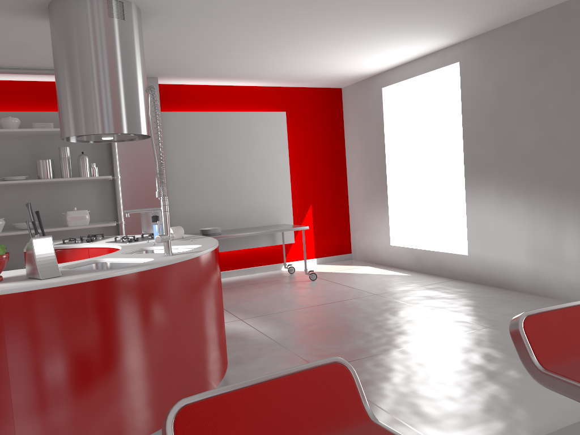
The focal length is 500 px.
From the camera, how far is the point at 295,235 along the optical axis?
730 cm

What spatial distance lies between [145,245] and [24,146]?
3139 millimetres

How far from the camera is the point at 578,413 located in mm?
2462

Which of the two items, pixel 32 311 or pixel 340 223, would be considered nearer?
pixel 32 311

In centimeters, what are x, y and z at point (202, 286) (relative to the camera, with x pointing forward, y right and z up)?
(273, -48, -38)

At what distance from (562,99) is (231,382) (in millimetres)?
3633

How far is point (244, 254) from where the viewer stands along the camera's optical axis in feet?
22.9

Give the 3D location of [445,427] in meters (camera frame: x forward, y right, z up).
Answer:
(2.41, 0.75, -1.01)

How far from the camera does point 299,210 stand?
7314 millimetres

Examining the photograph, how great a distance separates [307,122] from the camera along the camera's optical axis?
732 centimetres

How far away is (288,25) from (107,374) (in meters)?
3.33

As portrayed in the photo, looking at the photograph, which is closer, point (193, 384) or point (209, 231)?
point (193, 384)

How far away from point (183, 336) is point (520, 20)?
13.8ft

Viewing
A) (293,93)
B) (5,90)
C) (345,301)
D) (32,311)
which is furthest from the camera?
(293,93)

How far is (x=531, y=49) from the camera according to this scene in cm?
459

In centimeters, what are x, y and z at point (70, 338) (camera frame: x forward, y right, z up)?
(209, -91, -50)

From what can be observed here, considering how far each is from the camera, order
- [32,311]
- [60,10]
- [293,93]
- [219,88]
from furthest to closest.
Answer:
[293,93] > [219,88] > [60,10] > [32,311]

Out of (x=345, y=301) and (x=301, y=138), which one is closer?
(x=345, y=301)

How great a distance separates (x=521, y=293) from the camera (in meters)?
4.91

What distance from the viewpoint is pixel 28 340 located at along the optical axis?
200cm

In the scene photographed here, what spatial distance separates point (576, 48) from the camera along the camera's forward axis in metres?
4.21

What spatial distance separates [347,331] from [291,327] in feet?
1.61

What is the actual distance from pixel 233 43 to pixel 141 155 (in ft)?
6.30
